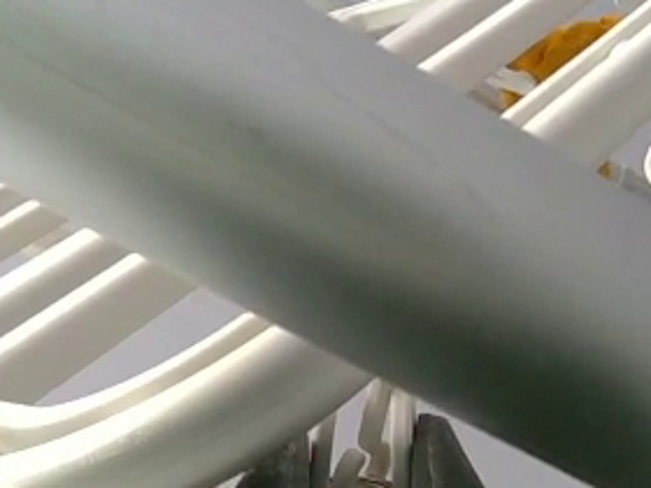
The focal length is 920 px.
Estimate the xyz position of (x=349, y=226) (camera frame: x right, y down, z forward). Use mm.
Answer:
(2, -1, 81)

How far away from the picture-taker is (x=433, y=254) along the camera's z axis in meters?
0.082

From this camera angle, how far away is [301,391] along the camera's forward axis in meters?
0.107

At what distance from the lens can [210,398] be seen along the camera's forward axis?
0.107m

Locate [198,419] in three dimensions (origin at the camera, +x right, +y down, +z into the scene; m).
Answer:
(-0.015, 0.021, 0.107)

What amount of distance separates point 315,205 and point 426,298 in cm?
1.3

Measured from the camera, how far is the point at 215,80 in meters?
0.079

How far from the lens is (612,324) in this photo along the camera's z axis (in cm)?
8.4

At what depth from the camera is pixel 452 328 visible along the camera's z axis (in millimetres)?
84

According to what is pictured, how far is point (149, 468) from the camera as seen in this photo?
108 mm

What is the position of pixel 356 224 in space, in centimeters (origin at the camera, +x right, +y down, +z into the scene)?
(0.3, -0.2, 8.1)

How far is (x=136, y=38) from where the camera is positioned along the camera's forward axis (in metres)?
0.078

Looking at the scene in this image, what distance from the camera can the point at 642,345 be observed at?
3.33 inches
